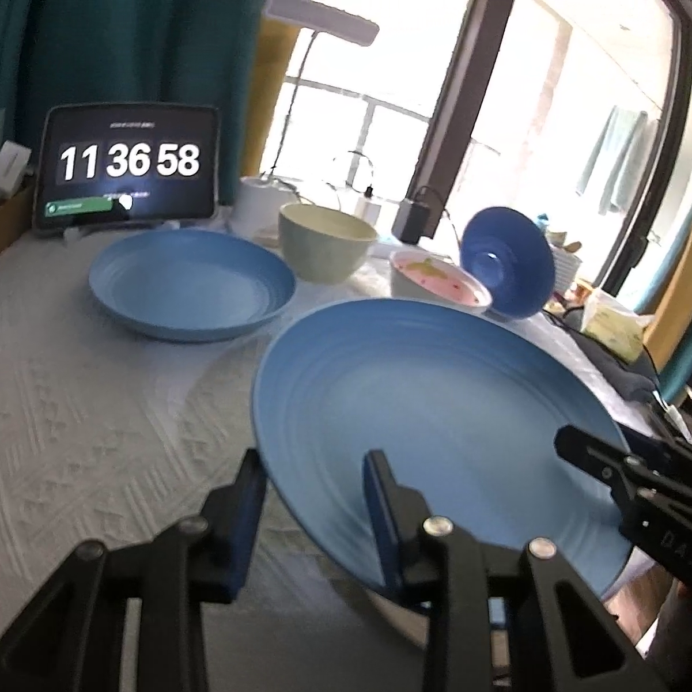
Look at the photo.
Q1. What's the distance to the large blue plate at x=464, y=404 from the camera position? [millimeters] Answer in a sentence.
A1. Looking through the camera, the large blue plate at x=464, y=404 is about 175 millimeters away.

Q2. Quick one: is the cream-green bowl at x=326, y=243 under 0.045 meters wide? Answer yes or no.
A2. no

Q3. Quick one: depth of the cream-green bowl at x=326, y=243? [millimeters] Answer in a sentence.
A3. The cream-green bowl at x=326, y=243 appears at a camera distance of 340 millimeters.

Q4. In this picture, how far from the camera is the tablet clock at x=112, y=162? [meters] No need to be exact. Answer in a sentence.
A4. From where the picture was taken, the tablet clock at x=112, y=162 is about 0.33 meters away.

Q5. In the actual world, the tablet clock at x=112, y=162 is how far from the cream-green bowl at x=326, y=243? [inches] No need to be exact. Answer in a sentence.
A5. The distance of the tablet clock at x=112, y=162 from the cream-green bowl at x=326, y=243 is about 12 inches.

